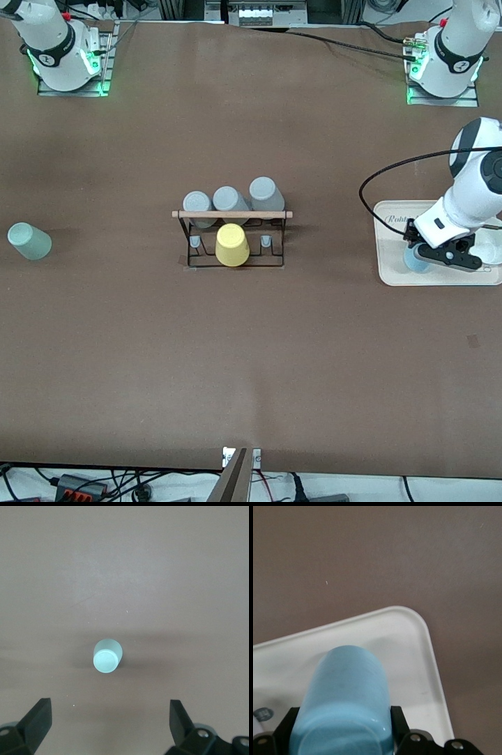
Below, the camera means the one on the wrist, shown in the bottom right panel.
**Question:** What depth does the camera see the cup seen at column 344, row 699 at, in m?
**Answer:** 0.118

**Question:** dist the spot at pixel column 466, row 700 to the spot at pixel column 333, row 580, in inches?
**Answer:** 7.8

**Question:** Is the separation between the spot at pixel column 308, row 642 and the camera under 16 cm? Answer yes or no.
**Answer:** No.

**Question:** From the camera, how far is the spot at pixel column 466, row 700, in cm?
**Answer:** 25.4

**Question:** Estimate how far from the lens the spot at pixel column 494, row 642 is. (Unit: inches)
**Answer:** 9.8

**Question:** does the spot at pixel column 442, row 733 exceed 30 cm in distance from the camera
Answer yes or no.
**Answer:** No.

